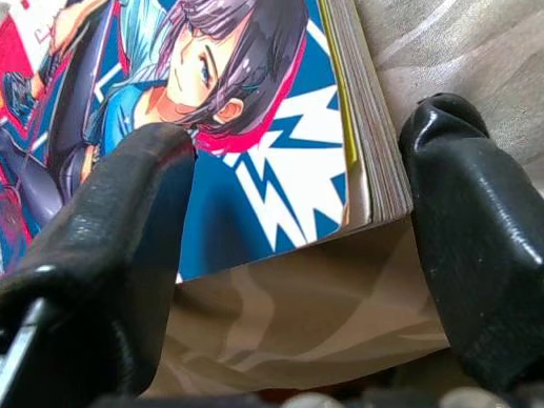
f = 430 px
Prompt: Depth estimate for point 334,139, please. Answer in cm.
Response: 8.8cm.

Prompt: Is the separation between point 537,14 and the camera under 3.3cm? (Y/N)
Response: N.

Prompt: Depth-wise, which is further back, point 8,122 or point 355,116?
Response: Point 8,122.

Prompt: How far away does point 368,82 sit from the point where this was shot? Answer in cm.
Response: 9.2cm.

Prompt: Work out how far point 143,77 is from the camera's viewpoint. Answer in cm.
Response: 13.9cm.

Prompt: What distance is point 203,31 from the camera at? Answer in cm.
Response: 12.1cm.

